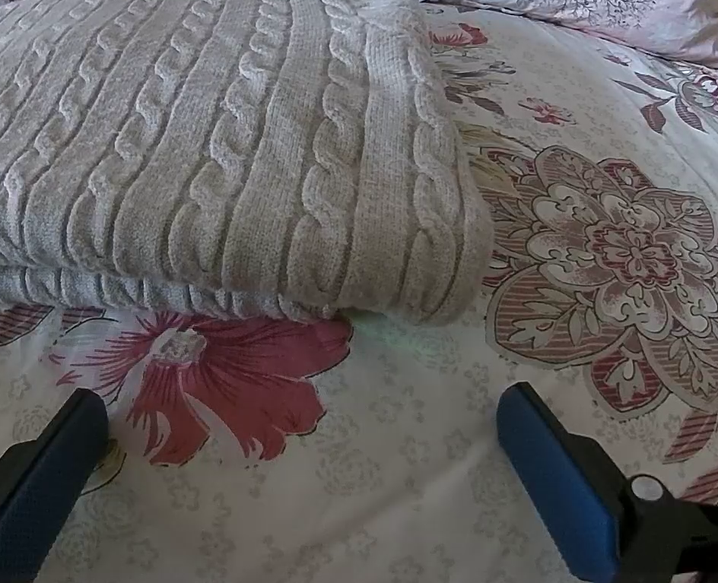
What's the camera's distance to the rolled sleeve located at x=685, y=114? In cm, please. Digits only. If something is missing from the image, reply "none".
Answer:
none
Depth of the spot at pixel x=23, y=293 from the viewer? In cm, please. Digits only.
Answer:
11.5
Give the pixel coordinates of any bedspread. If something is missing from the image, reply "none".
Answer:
x=305, y=525
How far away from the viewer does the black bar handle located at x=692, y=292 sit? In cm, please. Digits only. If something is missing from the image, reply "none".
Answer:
none
